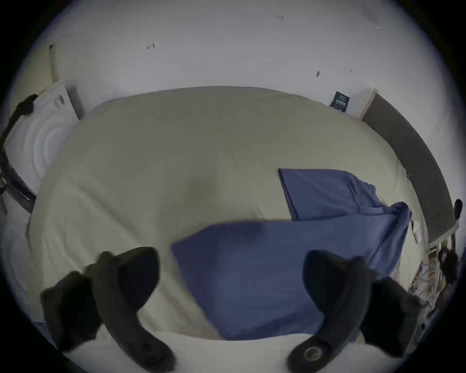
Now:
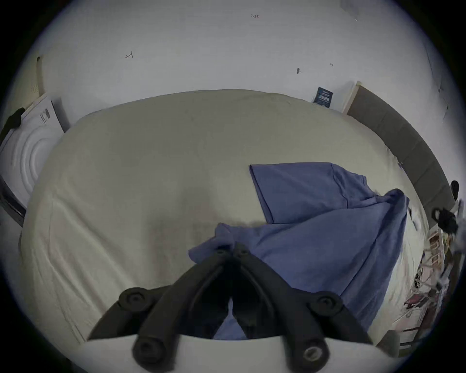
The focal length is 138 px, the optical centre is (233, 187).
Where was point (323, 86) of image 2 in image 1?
[341, 91]
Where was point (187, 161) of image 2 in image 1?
[220, 159]
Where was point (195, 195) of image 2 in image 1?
[231, 193]
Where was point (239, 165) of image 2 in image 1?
[268, 167]
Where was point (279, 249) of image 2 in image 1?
[301, 244]
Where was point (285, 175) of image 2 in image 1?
[308, 180]
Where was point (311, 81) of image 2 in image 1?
[329, 85]
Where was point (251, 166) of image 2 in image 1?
[280, 170]
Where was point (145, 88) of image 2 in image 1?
[165, 79]
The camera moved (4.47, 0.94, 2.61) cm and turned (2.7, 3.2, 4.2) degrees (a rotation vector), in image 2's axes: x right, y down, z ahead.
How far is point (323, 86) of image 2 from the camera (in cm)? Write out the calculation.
Match in image 1: (341, 91)
Lens distortion: too large to triangulate
Estimated depth ~ 69.5 cm
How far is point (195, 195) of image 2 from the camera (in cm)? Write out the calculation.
Match in image 1: (231, 193)
Lens distortion: small
Corrected for the turn = (231, 193) rotated by (-2.7, -3.2, -4.2) degrees = (224, 200)
Disparity in x = 224 - 195 = 29 px
Pixels from centre = 224 - 233 = -9 px
Depth = (focal length * move right - pixels from centre * move ahead) / disparity = (138 * 4.47 - (-9) * 2.61) / 29 = (616.86 - (-23.49)) / 29 = 640.35 / 29 = 22.1 cm
